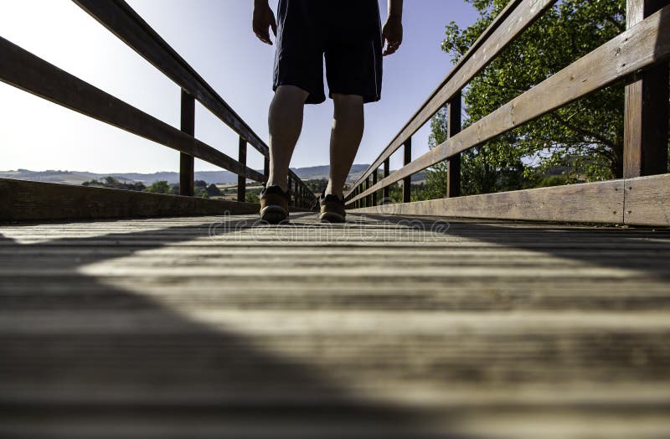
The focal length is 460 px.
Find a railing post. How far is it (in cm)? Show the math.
Position in the image: (183, 157)
Endpoints: (187, 196), (188, 93)
Size in the image = sqrt((188 - 187)^2 + (196 - 93)^2) = 103 px
True size ≈ 83.0 cm
Depth = focal length * true size / size in the image = 460 * 83.0 / 103 = 370.7 cm
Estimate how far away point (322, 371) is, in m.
0.741
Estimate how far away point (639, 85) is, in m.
1.798
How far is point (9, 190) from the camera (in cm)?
191.9
